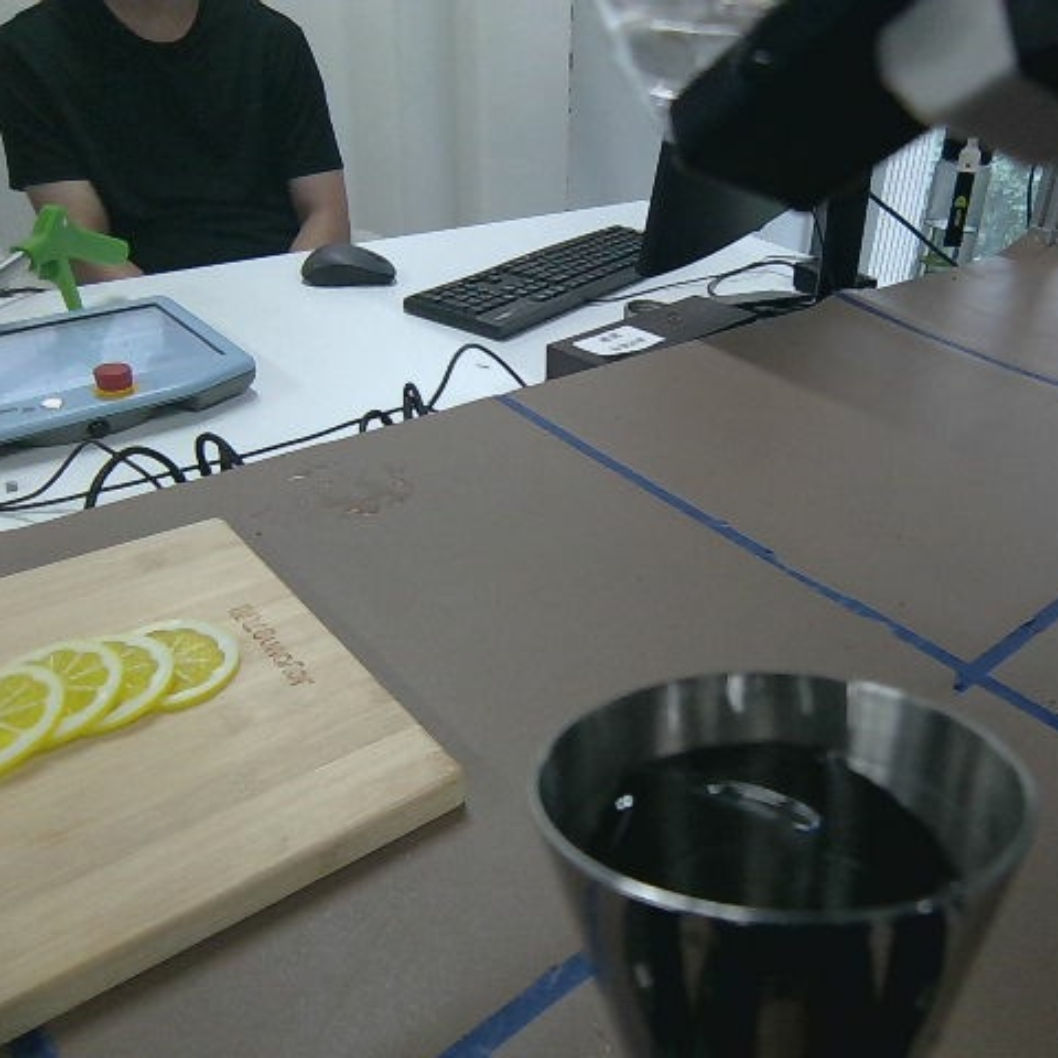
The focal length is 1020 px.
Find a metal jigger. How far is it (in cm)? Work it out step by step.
Position in the image: (779, 979)
Edges: (560, 865), (1019, 865)
Size in the image = 1019 − 560 = 459 px
True size ≈ 4.2 cm
Distance = focal length × true size / size in the image = 1020 × 4.2 / 459 = 9.3 cm
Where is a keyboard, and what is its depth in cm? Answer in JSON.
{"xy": [541, 274], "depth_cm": 125.0}
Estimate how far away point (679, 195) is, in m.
0.879
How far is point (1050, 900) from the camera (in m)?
0.390
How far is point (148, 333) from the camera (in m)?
0.970
